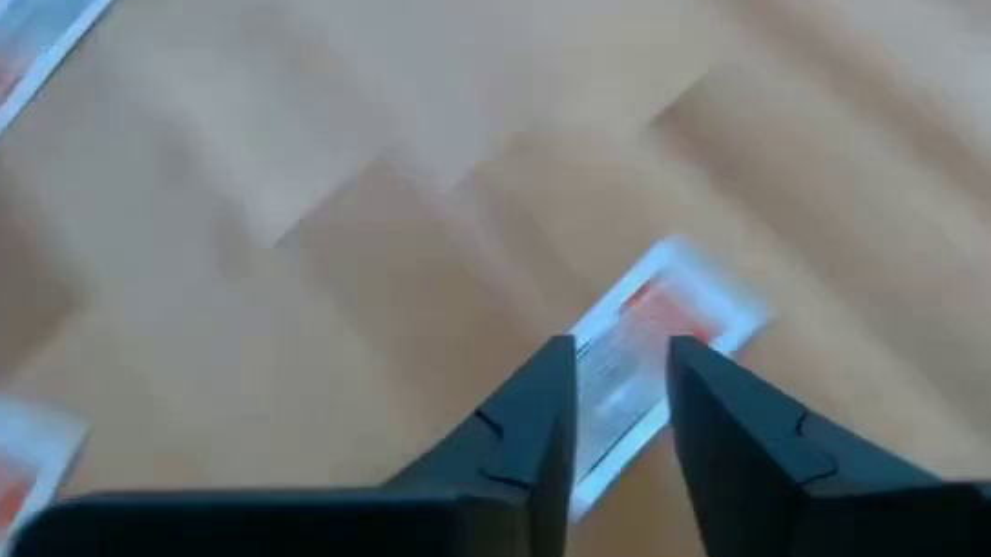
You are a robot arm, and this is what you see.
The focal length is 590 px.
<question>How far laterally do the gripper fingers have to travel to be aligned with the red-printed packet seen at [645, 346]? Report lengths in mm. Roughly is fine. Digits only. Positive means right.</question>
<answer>+8</answer>
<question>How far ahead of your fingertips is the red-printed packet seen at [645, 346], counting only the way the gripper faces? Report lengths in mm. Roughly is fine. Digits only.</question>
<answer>33</answer>
